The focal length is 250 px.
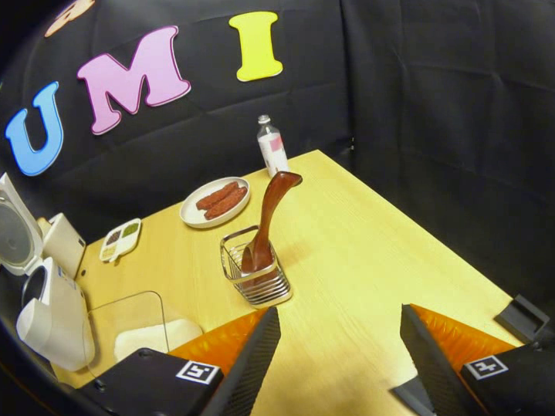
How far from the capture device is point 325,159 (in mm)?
729

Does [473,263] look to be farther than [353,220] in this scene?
Yes

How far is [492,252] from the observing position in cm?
57.6

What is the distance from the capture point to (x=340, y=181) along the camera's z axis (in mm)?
597

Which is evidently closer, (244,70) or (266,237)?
(266,237)

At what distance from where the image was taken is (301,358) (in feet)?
0.859

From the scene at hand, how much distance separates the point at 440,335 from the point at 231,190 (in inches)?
25.18

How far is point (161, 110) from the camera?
2.215ft

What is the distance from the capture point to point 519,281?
1.594ft

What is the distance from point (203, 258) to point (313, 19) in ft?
3.129

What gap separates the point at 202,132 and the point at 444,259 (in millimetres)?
781

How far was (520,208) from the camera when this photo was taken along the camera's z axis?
1.444 ft

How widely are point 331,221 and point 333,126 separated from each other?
63.5cm

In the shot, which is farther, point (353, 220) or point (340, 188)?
point (340, 188)

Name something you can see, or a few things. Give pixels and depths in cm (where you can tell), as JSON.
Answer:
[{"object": "pale wooden counter", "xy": [351, 267], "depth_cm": 36.8}, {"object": "clear container", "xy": [138, 325]}, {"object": "white rice cooker", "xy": [49, 314]}, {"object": "small bottle", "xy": [272, 148], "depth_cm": 63.3}, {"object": "wooden spoon", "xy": [269, 216], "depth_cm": 31.0}, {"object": "wire chopstick holder", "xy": [257, 276]}]

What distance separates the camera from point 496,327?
0.184 meters

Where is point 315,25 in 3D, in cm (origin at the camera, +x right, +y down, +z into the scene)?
(8.4, -76.9, 67.9)

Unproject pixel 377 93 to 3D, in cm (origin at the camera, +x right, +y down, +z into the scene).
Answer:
(34.1, -48.3, 76.0)
